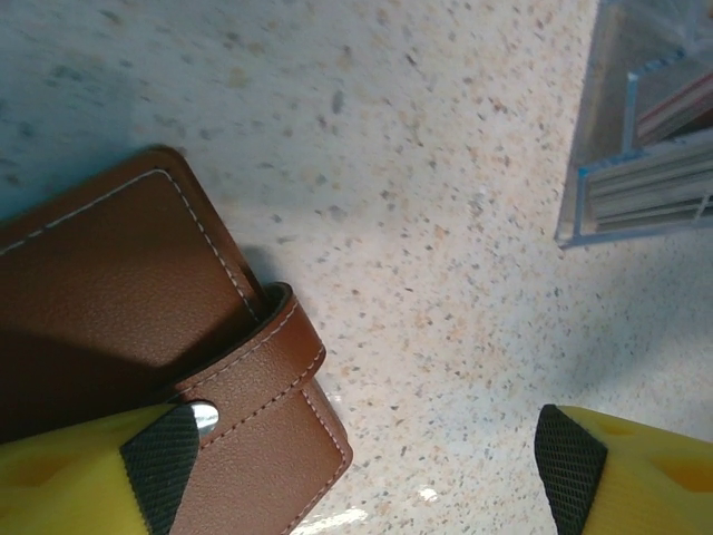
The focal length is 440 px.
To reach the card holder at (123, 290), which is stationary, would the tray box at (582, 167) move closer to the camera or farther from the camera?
Closer
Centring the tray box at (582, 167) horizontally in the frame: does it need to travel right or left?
Left
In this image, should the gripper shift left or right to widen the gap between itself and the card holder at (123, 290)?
Right
